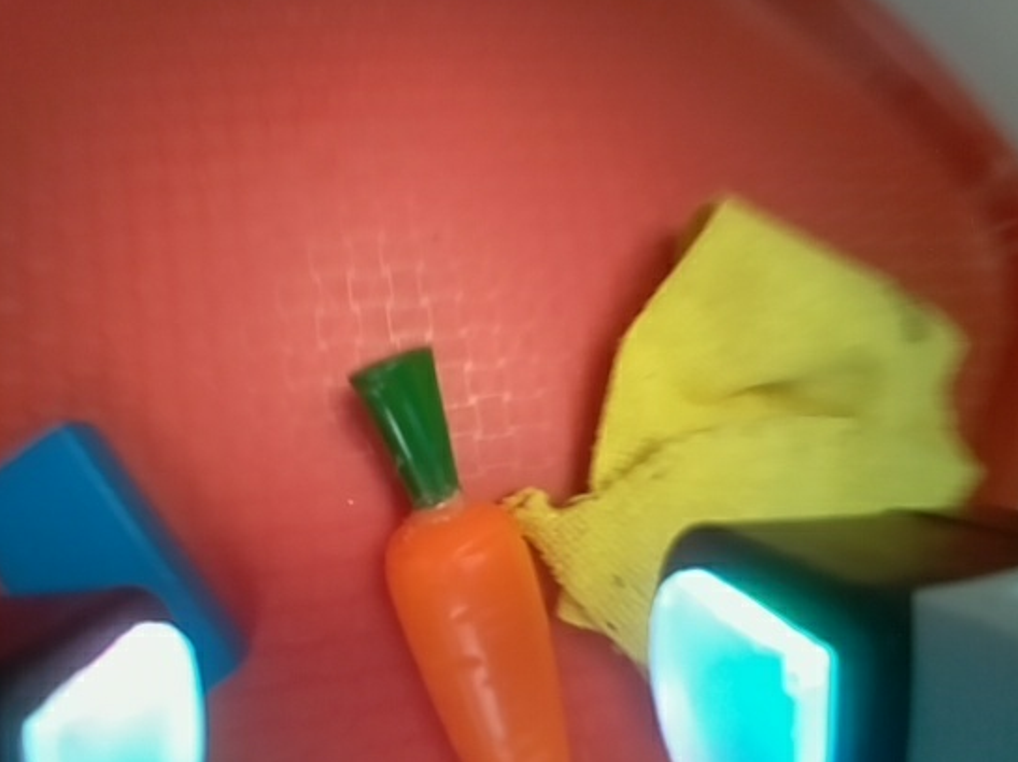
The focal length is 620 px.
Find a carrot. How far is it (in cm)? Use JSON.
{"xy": [464, 585], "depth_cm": 11.8}
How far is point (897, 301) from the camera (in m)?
0.142
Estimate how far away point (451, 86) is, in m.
0.152
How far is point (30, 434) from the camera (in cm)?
12.8
